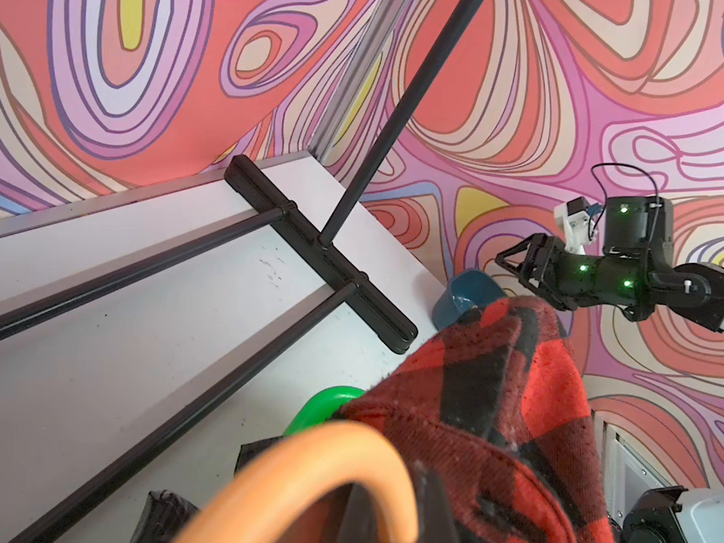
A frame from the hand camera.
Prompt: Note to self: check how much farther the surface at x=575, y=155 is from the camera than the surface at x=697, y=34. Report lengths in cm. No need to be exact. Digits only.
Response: 12

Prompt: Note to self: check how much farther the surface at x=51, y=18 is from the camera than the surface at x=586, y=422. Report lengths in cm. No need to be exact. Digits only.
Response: 27

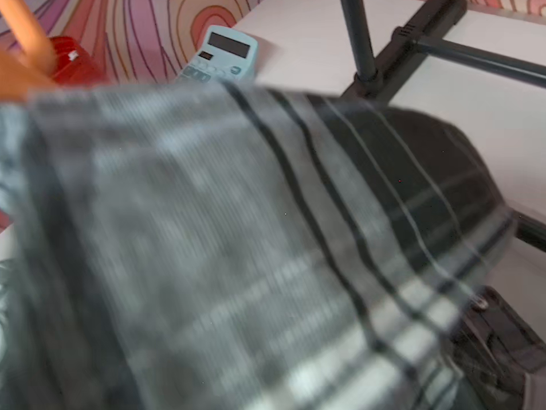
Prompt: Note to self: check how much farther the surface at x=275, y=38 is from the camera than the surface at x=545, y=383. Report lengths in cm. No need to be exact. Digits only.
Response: 44

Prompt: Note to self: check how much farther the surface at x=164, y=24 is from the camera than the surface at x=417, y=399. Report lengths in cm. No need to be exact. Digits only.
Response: 59

